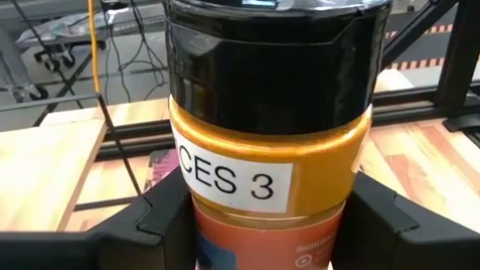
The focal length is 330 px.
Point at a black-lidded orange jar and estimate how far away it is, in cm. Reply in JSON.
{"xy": [275, 31], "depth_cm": 4.8}
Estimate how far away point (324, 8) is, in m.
0.047
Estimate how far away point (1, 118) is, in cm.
225.4
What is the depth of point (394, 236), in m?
0.058
